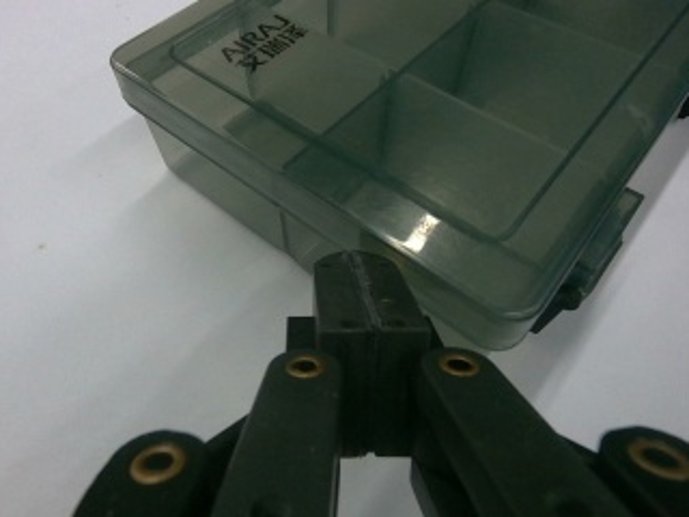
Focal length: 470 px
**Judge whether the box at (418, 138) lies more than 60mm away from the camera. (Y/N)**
Y.

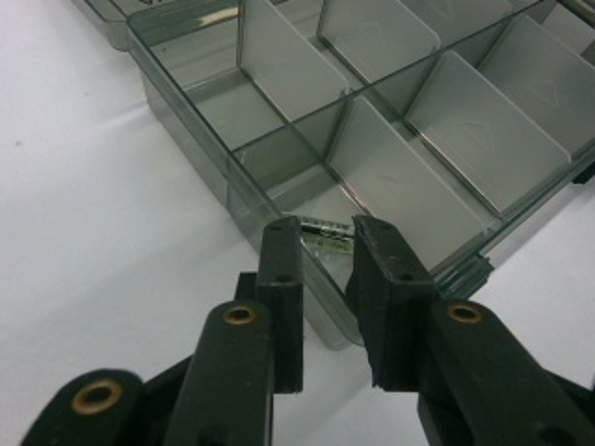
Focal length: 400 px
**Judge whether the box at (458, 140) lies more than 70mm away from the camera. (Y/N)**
Y.

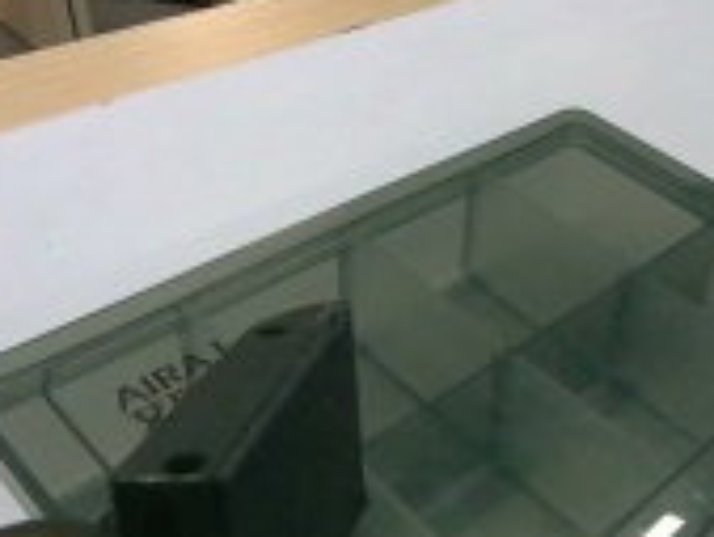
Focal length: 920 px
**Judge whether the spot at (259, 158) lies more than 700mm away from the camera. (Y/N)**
N.

